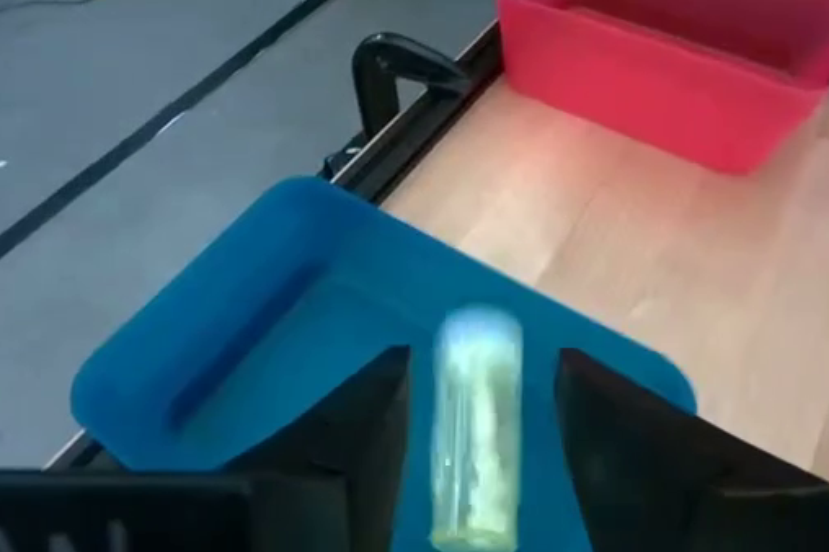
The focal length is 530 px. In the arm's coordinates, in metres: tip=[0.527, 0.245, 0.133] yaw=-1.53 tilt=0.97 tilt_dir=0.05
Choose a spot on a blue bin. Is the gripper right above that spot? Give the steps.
Blue bin: pixel (322, 284)
Going straight down, the gripper lands at: (469, 510)
Gap right in the image ≈ -0.070 m
Gap up in the image ≈ 0.104 m
Image right, in the arm's axes = (cos(yaw), sin(yaw)) = (cos(-1.53), sin(-1.53)) = (0.041, -0.999)
Image up, in the arm's axes = (-sin(yaw), cos(yaw)) = (0.999, 0.041)
Move = gap right * image right + gap up * image up = -0.070 * (0.041, -0.999) + 0.104 * (0.999, 0.041) = (0.101, 0.074) m
New position = tip + move = (0.527, 0.245) + (0.101, 0.074) = (0.628, 0.319) m
Length of the move = sqrt(0.101^2 + 0.074^2) = 0.125 m
Lined up (within 0.02 m)? 0.125 >= 0.02, so no
